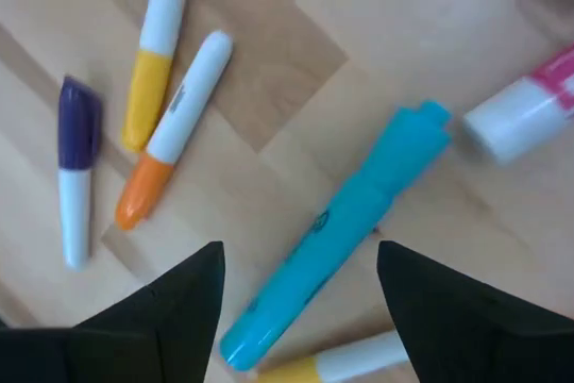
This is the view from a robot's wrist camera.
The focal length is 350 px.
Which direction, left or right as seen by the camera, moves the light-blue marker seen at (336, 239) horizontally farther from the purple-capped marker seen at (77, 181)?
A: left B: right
B
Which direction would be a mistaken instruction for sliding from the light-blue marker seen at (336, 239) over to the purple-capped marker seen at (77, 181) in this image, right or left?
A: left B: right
B
